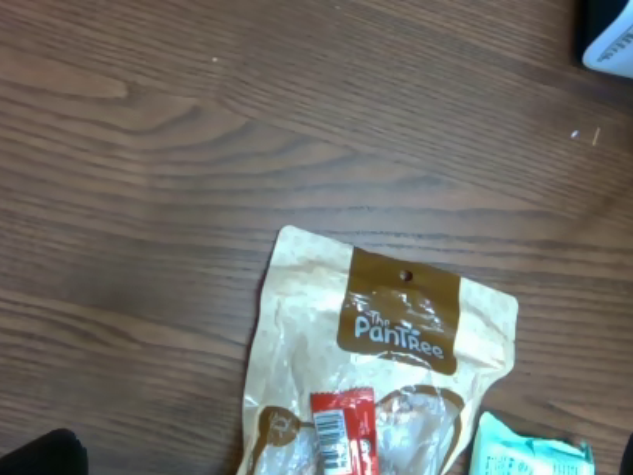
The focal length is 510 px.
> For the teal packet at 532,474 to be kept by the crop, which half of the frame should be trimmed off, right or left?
Left
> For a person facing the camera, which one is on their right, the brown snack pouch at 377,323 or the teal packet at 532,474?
The brown snack pouch
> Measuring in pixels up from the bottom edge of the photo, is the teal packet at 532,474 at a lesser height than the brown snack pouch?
Yes
